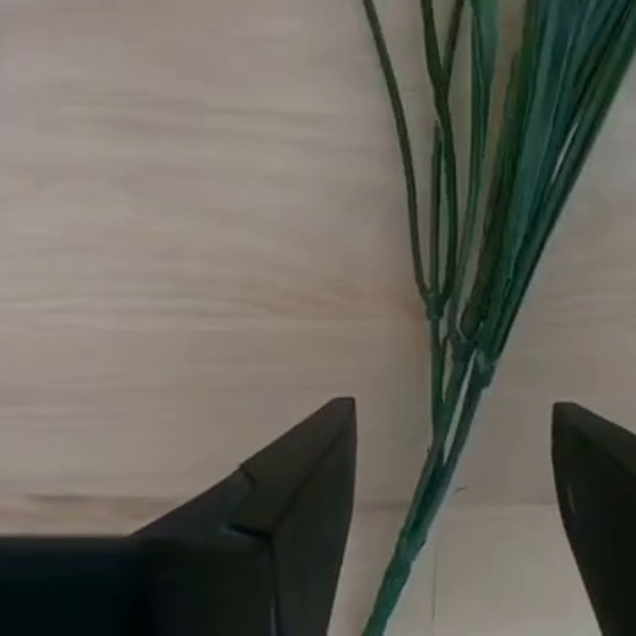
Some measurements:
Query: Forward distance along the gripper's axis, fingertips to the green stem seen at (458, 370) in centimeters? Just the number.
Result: 3.1
